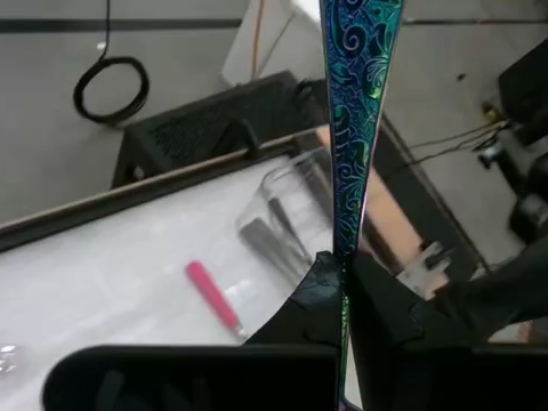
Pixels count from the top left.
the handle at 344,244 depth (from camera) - 97 mm
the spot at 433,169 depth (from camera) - 2442 mm
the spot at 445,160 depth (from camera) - 2573 mm
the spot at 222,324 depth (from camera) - 465 mm
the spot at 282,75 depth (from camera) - 1197 mm
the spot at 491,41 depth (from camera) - 4185 mm
